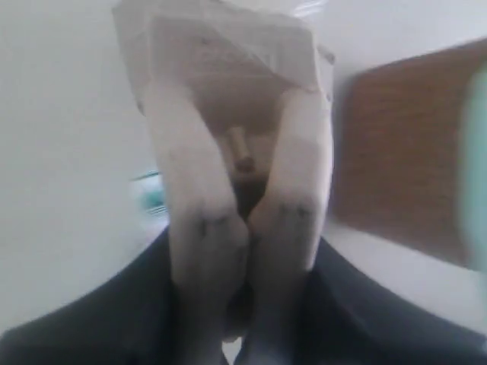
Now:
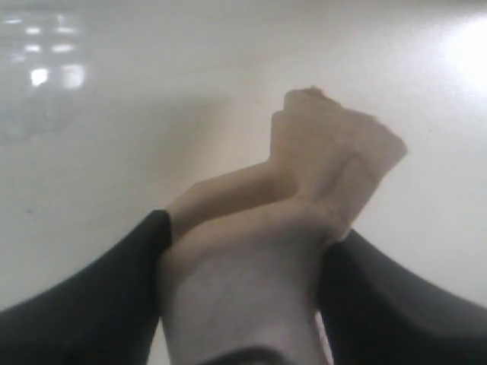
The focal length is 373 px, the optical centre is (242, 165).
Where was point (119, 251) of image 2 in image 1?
on the gripper
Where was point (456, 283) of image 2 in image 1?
out of view
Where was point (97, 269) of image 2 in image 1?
on the gripper
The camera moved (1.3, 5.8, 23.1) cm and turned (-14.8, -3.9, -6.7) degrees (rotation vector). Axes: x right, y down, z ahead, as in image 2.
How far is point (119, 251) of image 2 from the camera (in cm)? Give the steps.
In image 1: it moves with the camera, so can't triangulate
Estimated depth ≈ 9.6 cm
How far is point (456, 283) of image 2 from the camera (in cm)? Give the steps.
In image 1: out of view, so can't triangulate
Estimated depth ≈ 26.0 cm
